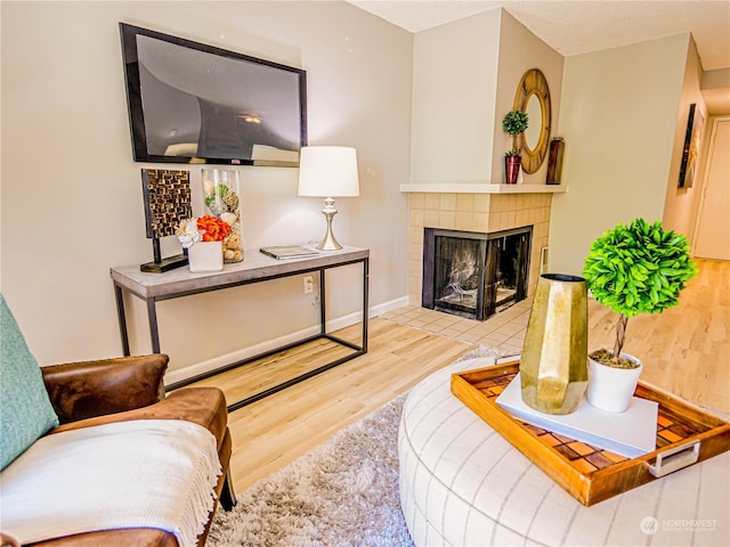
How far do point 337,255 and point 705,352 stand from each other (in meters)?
2.50

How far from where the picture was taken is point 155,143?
1971mm

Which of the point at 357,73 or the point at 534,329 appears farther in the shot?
the point at 357,73

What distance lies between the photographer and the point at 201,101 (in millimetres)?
2104

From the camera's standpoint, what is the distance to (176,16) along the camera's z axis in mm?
1992

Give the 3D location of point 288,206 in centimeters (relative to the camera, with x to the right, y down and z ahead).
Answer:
(-49, -43, 263)

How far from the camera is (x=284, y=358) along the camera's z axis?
261cm

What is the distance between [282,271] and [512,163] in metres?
2.10

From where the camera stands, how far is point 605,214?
13.0 feet

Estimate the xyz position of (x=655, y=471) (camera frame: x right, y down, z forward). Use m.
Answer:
(0.64, 0.43, 0.90)

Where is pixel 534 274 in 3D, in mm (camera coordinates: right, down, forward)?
(1713, 6, 4160)

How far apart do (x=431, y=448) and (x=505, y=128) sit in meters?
2.78

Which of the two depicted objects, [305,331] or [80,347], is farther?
[305,331]

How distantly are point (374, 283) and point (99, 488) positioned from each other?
105 inches

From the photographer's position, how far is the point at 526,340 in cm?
106

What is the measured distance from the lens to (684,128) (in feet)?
12.7

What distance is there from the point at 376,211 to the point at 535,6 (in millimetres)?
1801

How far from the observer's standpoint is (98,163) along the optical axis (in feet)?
6.02

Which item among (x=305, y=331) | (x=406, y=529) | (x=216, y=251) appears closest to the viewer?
(x=406, y=529)

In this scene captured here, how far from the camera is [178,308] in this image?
221 centimetres

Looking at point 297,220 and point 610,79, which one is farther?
point 610,79

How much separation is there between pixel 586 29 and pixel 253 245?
312 cm

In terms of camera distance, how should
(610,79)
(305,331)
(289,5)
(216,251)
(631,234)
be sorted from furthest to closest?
(610,79) → (305,331) → (289,5) → (216,251) → (631,234)
